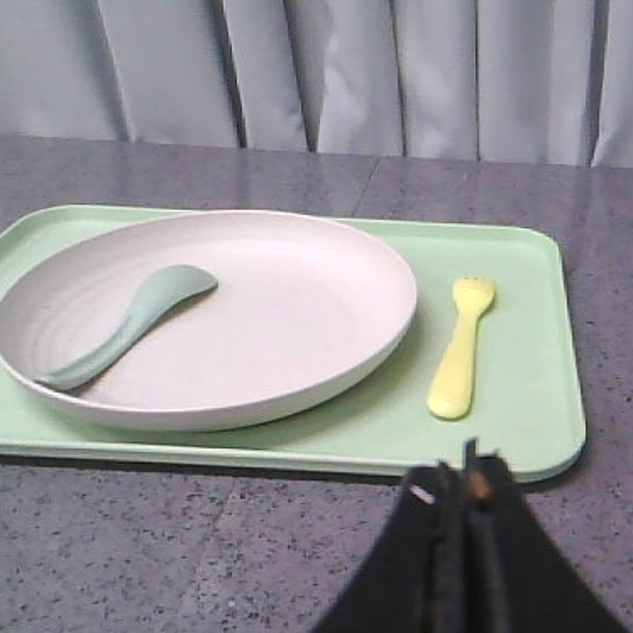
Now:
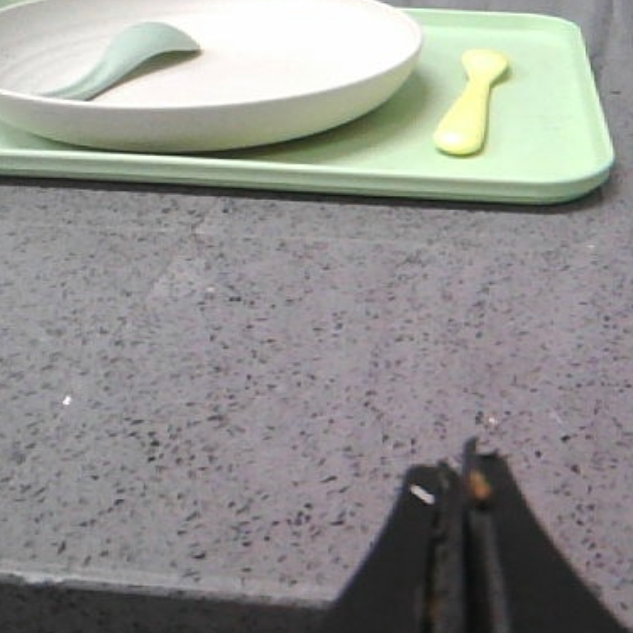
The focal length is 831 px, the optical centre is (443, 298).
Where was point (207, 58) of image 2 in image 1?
[225, 292]
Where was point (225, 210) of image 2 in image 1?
[243, 496]
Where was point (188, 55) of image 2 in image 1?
[208, 292]
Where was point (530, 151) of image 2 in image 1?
[512, 410]
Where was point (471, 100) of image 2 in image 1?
[461, 344]
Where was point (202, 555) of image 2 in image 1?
out of view
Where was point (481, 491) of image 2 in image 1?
on the gripper
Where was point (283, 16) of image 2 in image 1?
[291, 240]
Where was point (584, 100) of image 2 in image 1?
[561, 344]
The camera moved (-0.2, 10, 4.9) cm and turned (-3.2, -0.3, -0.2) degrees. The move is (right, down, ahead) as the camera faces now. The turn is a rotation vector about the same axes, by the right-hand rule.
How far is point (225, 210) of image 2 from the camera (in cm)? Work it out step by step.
Match in image 1: (243, 496)
Lens distortion: small
With the camera's turn undone = (243, 496) rotated by (3.2, 0.3, 0.2) degrees = (249, 447)
Parallax in y = 447 − 210 = 237 px
Pixels from centre = 447 − 298 = 149 px
Depth = (focal length × move down − pixels from centre × move ahead) ÷ parallax = (831 × 10 − 149 × 4.9) ÷ 237 = (8310 − 730.1) ÷ 237 = 7579.9 ÷ 237 = 32.0 cm
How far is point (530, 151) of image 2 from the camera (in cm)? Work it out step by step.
Match in image 1: (512, 410)
Lens distortion: small
With the camera's turn undone = (512, 410) rotated by (3.2, 0.3, 0.2) degrees = (516, 363)
Parallax in y = 363 − 151 = 212 px
Pixels from centre = 363 − 298 = 65 px
Depth = (focal length × move down − pixels from centre × move ahead) ÷ parallax = (831 × 10 − 65 × 4.9) ÷ 212 = (8310 − 318.5) ÷ 212 = 7991.5 ÷ 212 = 37.7 cm
